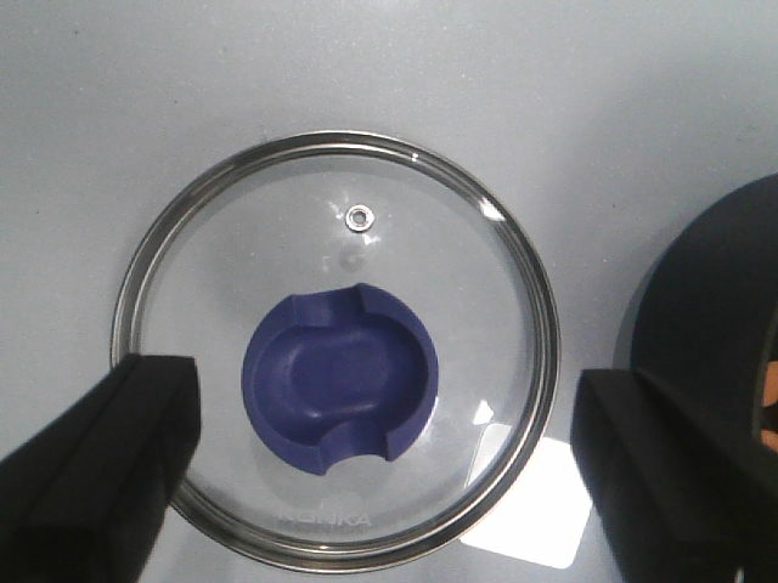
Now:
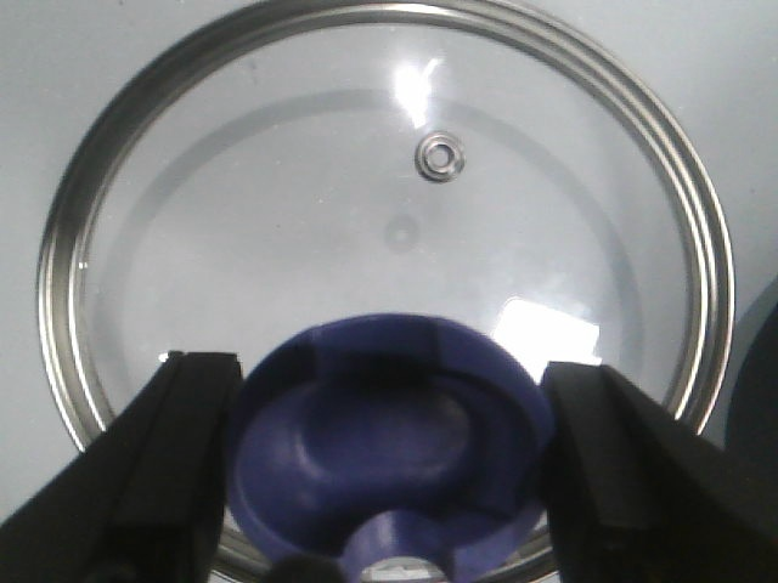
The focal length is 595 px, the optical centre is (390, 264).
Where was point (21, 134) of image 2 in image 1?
[85, 187]
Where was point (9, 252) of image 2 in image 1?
[67, 277]
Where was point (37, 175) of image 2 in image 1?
[94, 217]
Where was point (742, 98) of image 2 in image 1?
[596, 143]
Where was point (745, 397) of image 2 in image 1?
[638, 359]
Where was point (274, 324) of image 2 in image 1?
hidden
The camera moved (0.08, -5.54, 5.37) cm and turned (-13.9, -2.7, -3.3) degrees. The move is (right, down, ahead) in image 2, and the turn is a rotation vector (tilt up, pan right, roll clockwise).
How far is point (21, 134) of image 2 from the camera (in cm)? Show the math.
Same point in image 1: (85, 187)
Lens distortion: small
With the camera's turn undone = (85, 187) rotated by (13.9, 2.7, 3.3) degrees = (110, 18)
Parallax in y = 18 - 134 = -116 px
Pixels from centre = 18 - 264 = -246 px
Depth = (focal length · move down - pixels from centre · move ahead) / parallax = (595 · (-5.54) - (-246) · 5.37) / (-116) = (-3296.3 - (-1321.02)) / (-116) = -1975.28 / (-116) = 17.0 cm
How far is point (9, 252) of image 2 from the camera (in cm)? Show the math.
Same point in image 1: (67, 277)
Lens distortion: small
With the camera's turn undone = (67, 277) rotated by (13.9, 2.7, 3.3) degrees = (98, 114)
Parallax in y = 114 - 252 = -138 px
Pixels from centre = 114 - 264 = -150 px
Depth = (focal length · move down - pixels from centre · move ahead) / parallax = (595 · (-5.54) - (-150) · 5.37) / (-138) = (-3296.3 - (-805.5)) / (-138) = -2490.8 / (-138) = 18.0 cm
